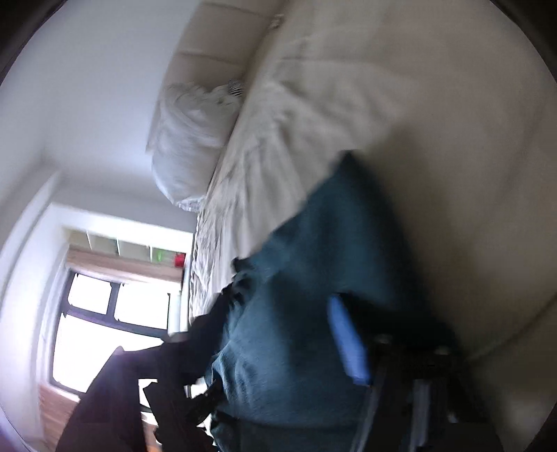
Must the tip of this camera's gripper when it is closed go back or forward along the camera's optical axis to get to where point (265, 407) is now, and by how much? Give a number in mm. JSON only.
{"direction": "forward", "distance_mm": 25}

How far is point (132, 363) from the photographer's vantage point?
63 mm

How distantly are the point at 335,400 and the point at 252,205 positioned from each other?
0.297 meters

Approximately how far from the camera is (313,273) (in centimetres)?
14.3

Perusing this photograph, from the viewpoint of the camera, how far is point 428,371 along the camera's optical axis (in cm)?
5.2

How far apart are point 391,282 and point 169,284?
2.574m

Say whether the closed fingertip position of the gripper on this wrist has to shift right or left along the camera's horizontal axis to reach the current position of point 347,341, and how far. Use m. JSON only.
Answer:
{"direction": "right", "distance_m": 0.027}

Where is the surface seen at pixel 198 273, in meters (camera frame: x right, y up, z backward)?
(-0.311, -0.118, -0.768)

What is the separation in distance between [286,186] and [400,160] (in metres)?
0.152

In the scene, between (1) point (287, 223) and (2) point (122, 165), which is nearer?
(1) point (287, 223)

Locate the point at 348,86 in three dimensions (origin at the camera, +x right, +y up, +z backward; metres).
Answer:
(0.066, 0.152, -0.160)

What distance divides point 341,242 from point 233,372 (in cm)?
22.6

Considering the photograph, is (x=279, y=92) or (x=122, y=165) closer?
(x=279, y=92)

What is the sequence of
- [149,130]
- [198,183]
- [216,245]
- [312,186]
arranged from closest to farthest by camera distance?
[312,186] < [216,245] < [198,183] < [149,130]

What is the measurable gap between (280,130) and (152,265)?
2.466 metres

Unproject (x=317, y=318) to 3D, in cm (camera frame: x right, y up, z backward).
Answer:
(2.4, -4.9, -13.1)

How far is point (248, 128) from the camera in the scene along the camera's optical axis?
55.5cm

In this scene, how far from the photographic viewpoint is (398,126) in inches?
4.24

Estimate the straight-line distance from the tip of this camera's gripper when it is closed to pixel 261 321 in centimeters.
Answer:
7.0

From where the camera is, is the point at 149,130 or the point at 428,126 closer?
the point at 428,126

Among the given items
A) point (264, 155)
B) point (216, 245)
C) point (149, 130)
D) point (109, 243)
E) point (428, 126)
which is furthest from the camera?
point (109, 243)

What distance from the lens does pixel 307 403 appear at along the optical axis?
0.378ft

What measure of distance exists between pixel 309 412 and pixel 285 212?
0.191m

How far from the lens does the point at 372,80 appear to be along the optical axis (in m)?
0.131

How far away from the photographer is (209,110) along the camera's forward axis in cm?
80.5

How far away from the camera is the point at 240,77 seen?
117.7 cm

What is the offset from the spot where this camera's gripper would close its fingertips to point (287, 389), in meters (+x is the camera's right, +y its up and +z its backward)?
(0.004, -0.075, -0.006)
